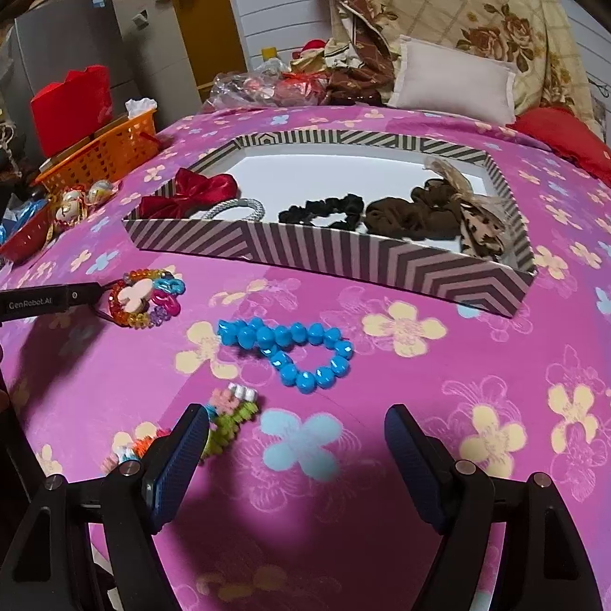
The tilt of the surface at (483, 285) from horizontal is 87 degrees.
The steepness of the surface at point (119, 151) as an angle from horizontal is 81 degrees.
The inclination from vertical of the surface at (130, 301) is 85 degrees.
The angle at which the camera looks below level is 48 degrees.
